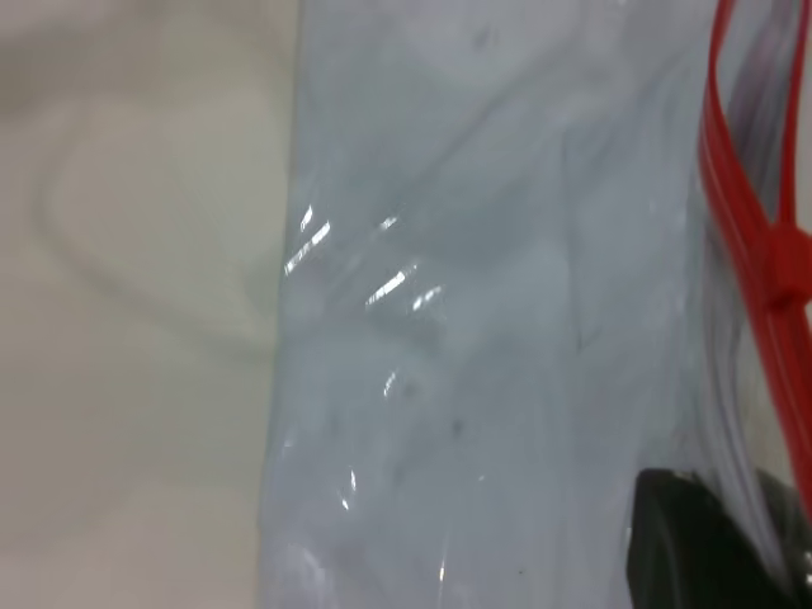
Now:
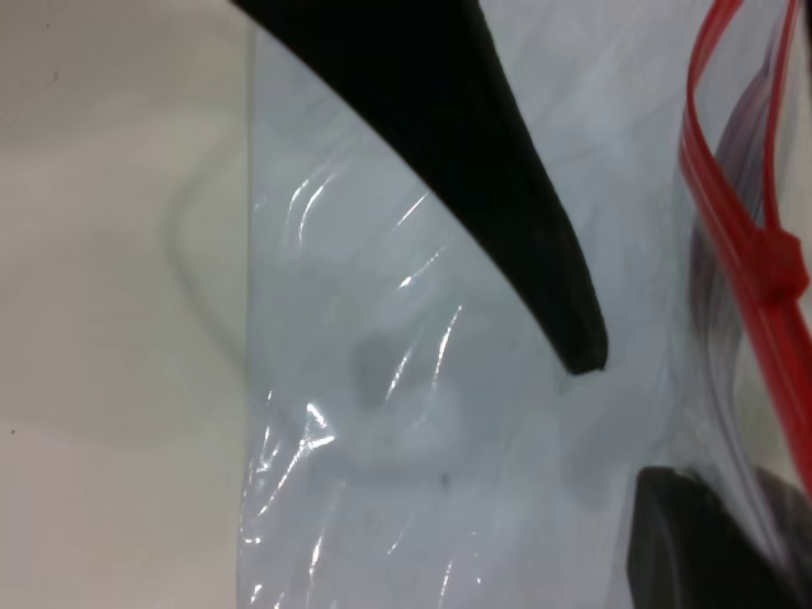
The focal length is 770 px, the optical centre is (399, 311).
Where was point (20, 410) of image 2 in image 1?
out of view
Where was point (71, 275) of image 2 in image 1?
out of view
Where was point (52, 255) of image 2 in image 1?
out of view
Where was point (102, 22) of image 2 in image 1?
out of view
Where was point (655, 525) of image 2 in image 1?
on the gripper
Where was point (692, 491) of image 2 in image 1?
on the gripper
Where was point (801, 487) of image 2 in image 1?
on the gripper
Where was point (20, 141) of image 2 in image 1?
out of view
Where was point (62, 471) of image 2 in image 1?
out of view
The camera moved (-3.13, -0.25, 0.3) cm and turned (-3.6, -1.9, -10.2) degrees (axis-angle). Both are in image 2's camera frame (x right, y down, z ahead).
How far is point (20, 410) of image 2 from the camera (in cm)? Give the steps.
In image 1: out of view, so can't triangulate
Depth by eye ≈ 30.4 cm
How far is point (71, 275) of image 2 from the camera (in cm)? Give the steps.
In image 1: out of view, so can't triangulate
Depth by eye ≈ 32.4 cm
